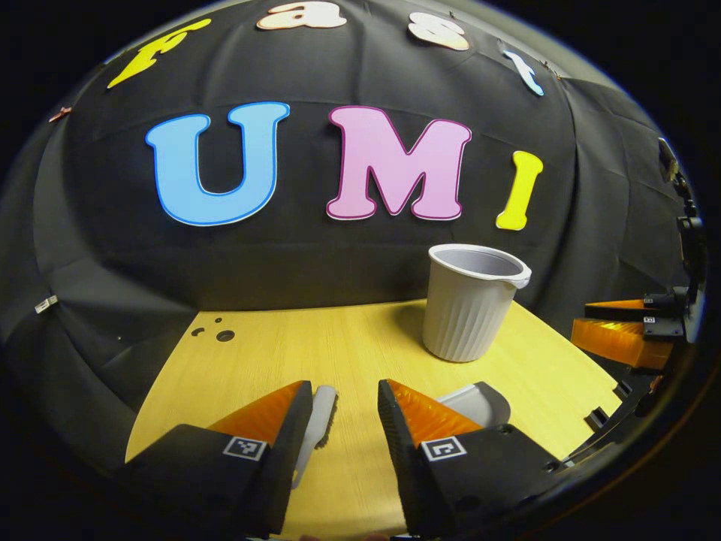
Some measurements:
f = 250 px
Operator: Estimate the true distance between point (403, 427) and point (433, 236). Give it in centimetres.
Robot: My estimate is 56.1 centimetres.
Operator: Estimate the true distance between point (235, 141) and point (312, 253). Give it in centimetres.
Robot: My estimate is 33.6 centimetres.
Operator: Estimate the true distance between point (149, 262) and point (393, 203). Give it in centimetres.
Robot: My estimate is 62.4 centimetres.
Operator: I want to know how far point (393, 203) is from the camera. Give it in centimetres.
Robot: 52.2 centimetres.
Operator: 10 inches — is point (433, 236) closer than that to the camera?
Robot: No
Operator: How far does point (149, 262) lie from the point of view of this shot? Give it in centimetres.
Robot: 42.7 centimetres.
